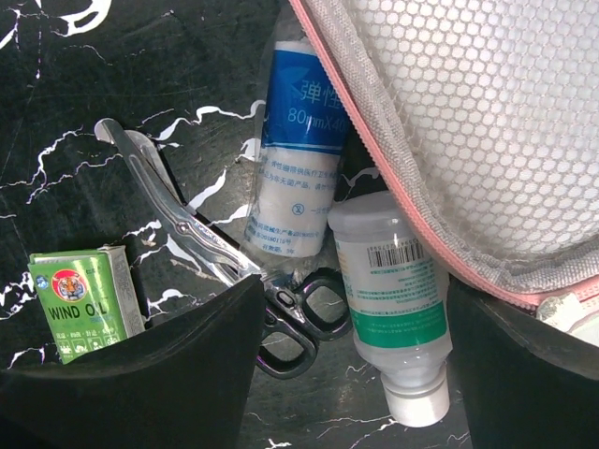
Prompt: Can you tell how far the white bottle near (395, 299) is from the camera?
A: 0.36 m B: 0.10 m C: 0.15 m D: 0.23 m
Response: C: 0.15 m

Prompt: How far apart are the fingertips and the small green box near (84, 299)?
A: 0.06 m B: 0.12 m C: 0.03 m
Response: B: 0.12 m

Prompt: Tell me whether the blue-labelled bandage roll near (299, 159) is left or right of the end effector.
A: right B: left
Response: B: left

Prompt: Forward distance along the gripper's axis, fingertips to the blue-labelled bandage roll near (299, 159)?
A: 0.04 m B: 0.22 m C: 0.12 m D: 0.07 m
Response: A: 0.04 m

